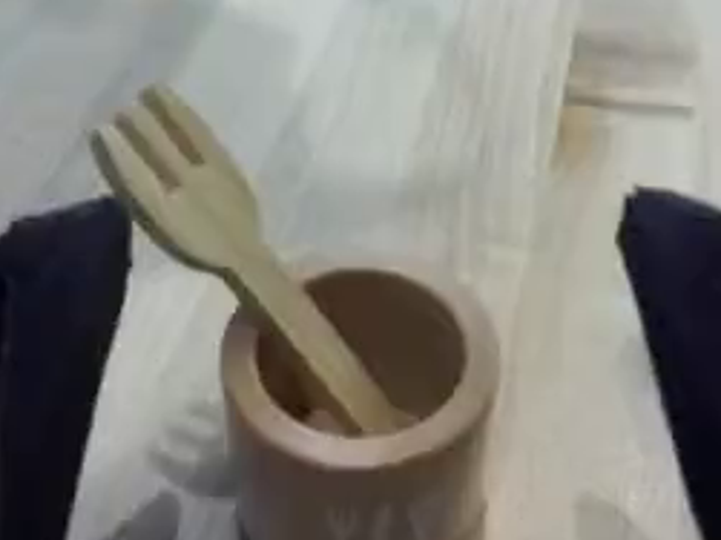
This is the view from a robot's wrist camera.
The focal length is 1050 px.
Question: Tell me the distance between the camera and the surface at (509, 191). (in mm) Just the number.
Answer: 336

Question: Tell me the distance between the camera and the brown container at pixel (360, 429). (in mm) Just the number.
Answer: 220

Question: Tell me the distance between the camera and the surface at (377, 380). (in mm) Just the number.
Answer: 246

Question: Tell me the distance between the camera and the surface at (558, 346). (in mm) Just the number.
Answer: 290

